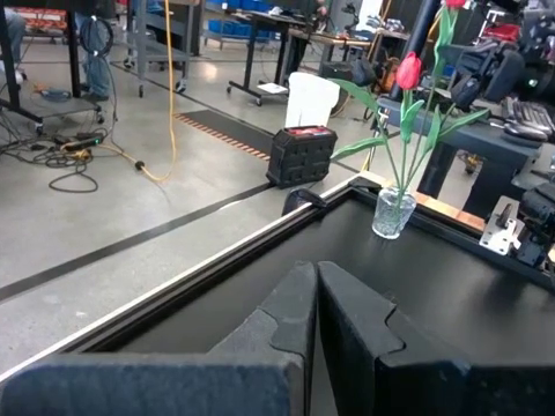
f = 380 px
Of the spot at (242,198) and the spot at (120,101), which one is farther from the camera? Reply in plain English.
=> Given the spot at (120,101) and the spot at (242,198), the farther one from the lens is the spot at (120,101).
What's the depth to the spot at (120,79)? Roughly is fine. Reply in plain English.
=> Measured from the camera, the spot at (120,79) is 4.2 m away.
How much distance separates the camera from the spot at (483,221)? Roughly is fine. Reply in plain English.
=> The distance between the lens and the spot at (483,221) is 0.8 m.
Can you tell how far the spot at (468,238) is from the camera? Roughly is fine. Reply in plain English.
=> Looking through the camera, the spot at (468,238) is about 0.7 m away.
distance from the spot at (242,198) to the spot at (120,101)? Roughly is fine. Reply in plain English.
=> distance from the spot at (242,198) to the spot at (120,101) is roughly 2.0 m
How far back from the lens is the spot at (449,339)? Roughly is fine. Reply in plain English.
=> The spot at (449,339) lies at roughly 0.5 m from the camera.
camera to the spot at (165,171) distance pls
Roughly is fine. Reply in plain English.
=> From the lens, the spot at (165,171) is about 2.6 m away.
